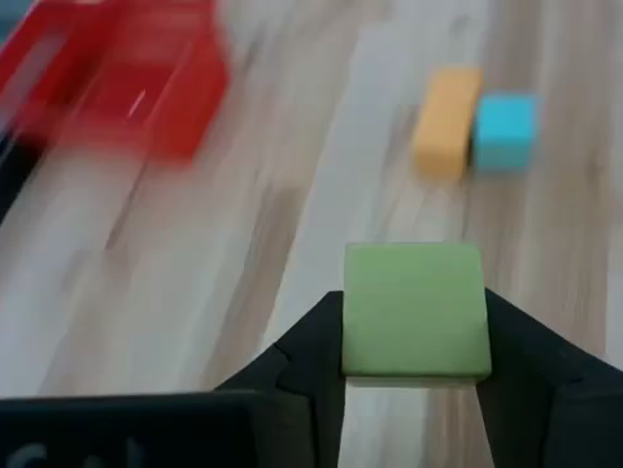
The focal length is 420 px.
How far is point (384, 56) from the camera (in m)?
0.303
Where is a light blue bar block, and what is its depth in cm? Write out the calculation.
Pixel: (506, 112)
Opposite edges: (505, 95), (505, 170)
Apparent span = 170 - 95 = 75 px
True span ≈ 4.2 cm
Distance = focal length * true span / apparent span = 420 * 4.2 / 75 = 23.5 cm
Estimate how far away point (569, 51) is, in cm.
27.7
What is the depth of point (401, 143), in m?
0.271
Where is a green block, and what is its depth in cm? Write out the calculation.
Pixel: (414, 287)
Opposite edges: (343, 312), (486, 312)
Apparent span = 486 - 343 = 143 px
True span ≈ 3.1 cm
Distance = focal length * true span / apparent span = 420 * 3.1 / 143 = 9.1 cm
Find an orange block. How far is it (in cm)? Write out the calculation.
Pixel: (449, 105)
Opposite edges: (435, 177), (455, 68)
Apparent span = sqrt((455 - 435)^2 + (177 - 68)^2) = 111 px
True span ≈ 6.6 cm
Distance = focal length * true span / apparent span = 420 * 6.6 / 111 = 25.0 cm
